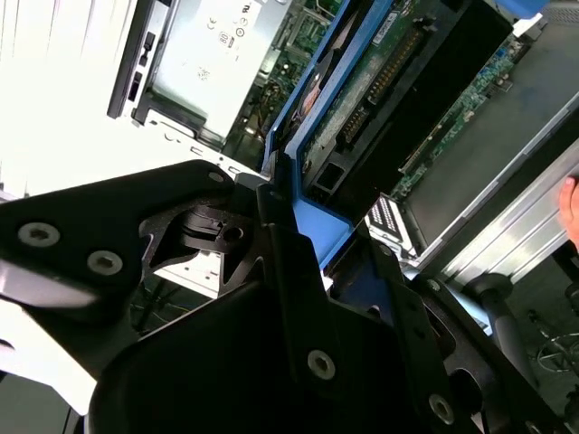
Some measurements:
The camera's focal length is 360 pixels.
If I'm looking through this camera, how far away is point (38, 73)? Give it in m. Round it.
0.47 m
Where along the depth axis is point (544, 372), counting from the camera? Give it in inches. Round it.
69 in
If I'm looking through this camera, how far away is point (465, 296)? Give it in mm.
597 mm
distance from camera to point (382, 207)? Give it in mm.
463 mm
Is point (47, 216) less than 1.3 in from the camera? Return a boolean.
false
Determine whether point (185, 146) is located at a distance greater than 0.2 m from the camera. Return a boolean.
true
